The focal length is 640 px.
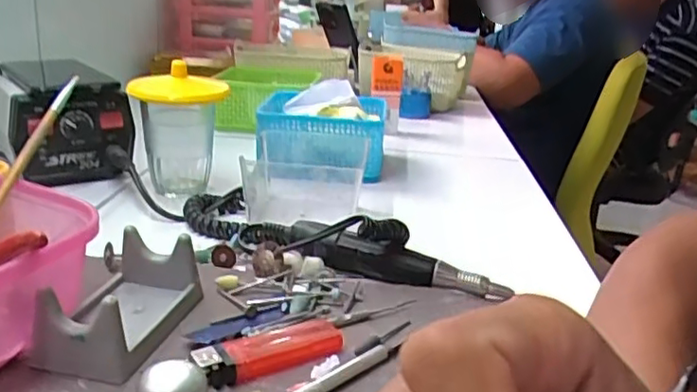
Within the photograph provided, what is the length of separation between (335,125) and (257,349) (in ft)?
1.08

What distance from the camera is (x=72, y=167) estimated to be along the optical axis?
580 millimetres

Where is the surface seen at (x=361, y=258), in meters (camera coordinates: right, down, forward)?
(0.009, 0.043, 0.434)

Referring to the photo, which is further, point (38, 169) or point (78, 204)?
point (38, 169)

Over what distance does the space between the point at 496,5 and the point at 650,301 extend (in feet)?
4.15

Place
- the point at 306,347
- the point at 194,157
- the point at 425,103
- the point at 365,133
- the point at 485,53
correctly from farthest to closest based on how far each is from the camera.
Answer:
the point at 485,53 → the point at 425,103 → the point at 365,133 → the point at 194,157 → the point at 306,347

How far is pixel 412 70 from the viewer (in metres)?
0.93

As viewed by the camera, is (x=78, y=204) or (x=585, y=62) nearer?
(x=78, y=204)

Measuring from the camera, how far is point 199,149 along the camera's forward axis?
55.4cm

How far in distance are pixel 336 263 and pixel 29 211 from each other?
0.19 metres

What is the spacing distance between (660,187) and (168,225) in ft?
5.92

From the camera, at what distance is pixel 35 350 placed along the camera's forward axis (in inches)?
12.54

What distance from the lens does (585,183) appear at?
1.32 meters

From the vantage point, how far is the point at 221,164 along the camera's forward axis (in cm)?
79.4

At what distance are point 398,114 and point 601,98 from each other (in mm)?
597

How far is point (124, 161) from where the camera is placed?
1.874ft

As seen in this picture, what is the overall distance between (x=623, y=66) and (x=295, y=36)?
2.475 feet

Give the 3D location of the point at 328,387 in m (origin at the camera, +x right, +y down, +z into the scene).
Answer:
(-0.010, 0.094, 0.312)

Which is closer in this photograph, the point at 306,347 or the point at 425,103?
the point at 306,347

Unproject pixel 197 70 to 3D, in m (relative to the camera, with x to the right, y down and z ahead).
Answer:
(-0.247, -0.206, 1.047)

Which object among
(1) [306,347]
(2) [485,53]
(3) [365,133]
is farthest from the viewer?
(2) [485,53]

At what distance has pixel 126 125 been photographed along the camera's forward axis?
587mm

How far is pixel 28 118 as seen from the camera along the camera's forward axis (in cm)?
54.2
